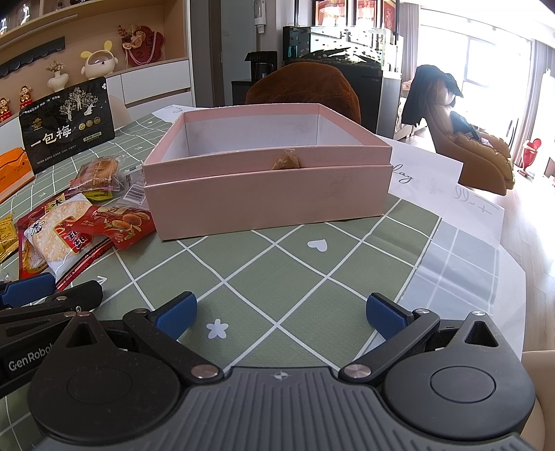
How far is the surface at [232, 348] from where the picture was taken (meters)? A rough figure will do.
0.13 meters.
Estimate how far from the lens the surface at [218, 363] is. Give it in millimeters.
123 millimeters.
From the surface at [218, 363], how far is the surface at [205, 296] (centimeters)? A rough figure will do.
5 centimeters.
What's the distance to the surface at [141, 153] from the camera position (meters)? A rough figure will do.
0.38 meters.
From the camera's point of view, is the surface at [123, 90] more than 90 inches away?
No.
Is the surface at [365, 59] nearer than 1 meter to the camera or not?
No.
